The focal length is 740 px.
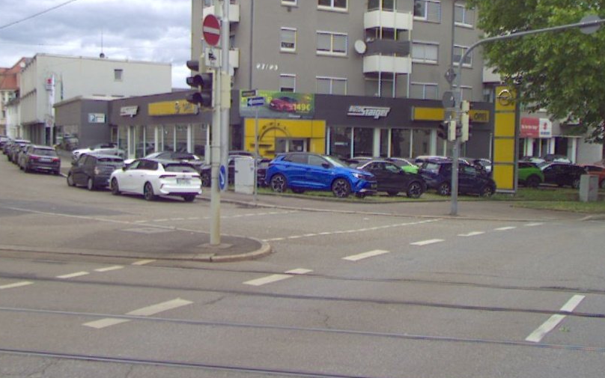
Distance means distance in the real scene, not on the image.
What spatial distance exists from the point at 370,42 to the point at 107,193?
90.3ft

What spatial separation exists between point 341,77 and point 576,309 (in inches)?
1647

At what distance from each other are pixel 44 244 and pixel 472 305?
6886 millimetres

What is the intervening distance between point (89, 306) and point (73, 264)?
2.79 meters

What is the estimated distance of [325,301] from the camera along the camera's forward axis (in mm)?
8286

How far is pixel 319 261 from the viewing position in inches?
445

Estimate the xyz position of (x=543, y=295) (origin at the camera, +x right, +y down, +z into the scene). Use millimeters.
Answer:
(2831, 1219, 9207)

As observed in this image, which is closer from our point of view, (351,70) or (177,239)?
(177,239)

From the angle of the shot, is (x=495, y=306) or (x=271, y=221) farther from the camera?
(x=271, y=221)

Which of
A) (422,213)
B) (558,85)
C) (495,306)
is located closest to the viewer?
(495,306)

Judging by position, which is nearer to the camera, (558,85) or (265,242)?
(265,242)

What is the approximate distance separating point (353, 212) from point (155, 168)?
691 centimetres

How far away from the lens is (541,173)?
4466 cm

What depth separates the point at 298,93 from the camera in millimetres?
42654

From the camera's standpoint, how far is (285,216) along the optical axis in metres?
20.4

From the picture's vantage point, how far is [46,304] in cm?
760

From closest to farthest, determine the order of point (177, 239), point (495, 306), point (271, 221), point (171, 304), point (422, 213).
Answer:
point (171, 304) < point (495, 306) < point (177, 239) < point (271, 221) < point (422, 213)

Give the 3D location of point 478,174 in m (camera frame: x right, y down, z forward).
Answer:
(8.14, -0.65, 36.04)

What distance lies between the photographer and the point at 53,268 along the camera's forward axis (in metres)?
9.68

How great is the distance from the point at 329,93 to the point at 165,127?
11.6 metres

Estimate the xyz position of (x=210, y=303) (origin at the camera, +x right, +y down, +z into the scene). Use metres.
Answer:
(-0.99, 1.18, 7.87)

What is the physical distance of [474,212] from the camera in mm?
24891

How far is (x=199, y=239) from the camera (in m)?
12.5
